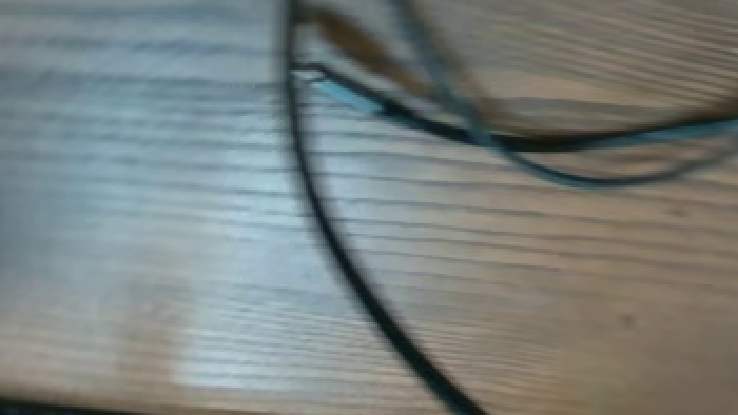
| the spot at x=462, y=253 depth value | 10 inches. |
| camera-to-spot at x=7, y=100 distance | 9 inches. |
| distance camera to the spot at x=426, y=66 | 9 inches. |
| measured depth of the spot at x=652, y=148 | 9 inches. |
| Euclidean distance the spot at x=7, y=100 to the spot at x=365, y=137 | 5 inches. |
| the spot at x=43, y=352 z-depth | 11 inches. |
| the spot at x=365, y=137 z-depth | 9 inches. |
